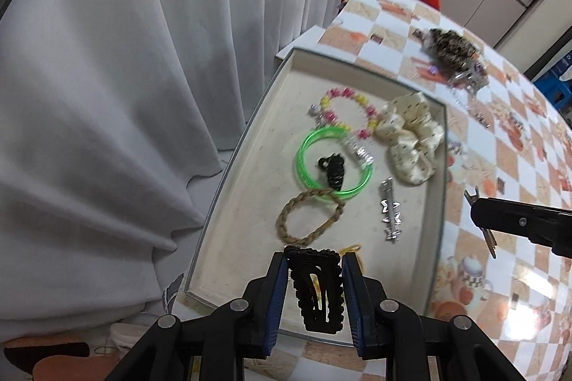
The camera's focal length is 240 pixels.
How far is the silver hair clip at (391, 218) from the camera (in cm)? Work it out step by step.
Real size ≈ 6.9 cm
Edge pixels: (387, 178), (394, 242)
Apparent size = √((394 − 387)² + (242 − 178)²) = 64 px
Distance = focal length × real size / apparent size = 240 × 6.9 / 64 = 25.9 cm
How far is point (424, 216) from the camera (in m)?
0.25
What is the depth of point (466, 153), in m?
0.30
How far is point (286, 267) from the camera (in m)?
0.12
